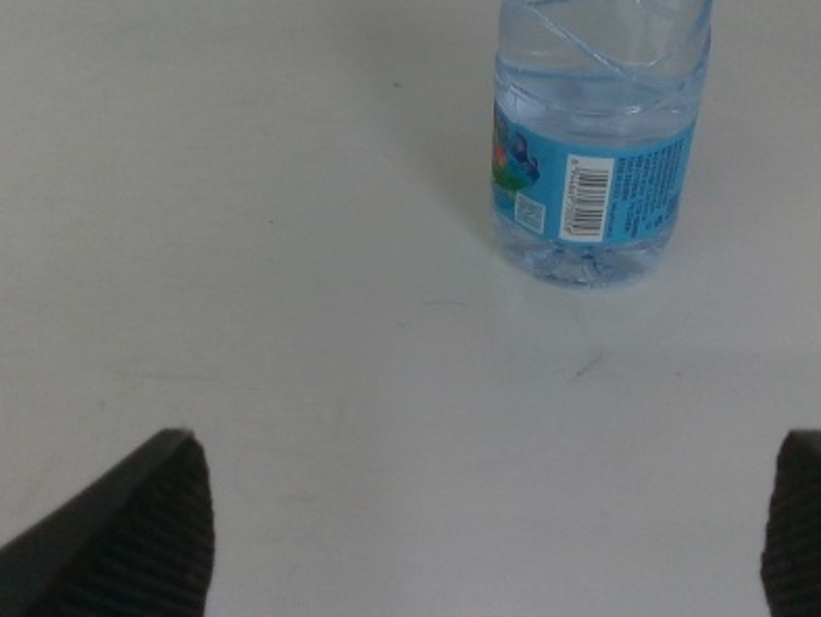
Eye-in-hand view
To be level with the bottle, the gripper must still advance 15.7 centimeters.
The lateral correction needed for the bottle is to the right.
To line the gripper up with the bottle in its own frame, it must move 4.1 centimeters up.
